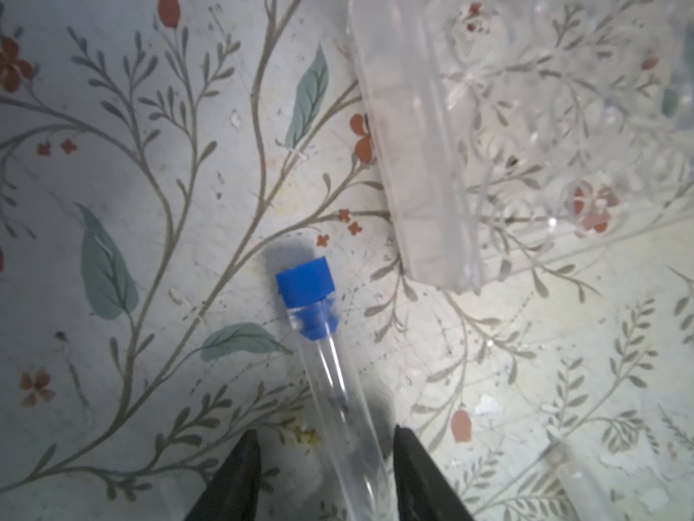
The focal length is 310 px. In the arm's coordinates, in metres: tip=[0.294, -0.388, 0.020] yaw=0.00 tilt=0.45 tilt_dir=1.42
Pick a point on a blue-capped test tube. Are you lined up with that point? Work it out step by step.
Blue-capped test tube: at (331, 372)
Going straight down, the gripper lands at: (323, 439)
Offset right in the picture: about 0.003 m
Offset up in the picture: about 0.021 m
Picture right, in the arm's axes = (cos(yaw), sin(yaw)) = (cos(0.00), sin(0.00)) = (1.000, 0.000)
Picture up, in the arm's axes = (-sin(yaw), cos(yaw)) = (0.000, 1.000)
Move = offset right * picture right + offset up * picture up = 0.003 * (1.000, 0.000) + 0.021 * (0.000, 1.000) = (0.003, 0.021) m
Target = tip + move = (0.294, -0.388) + (0.003, 0.021) = (0.297, -0.367) m
Length of the move = sqrt(0.003^2 + 0.021^2) = 0.021 m
Lined up (within 0.02 m)? 0.021 >= 0.02, so no
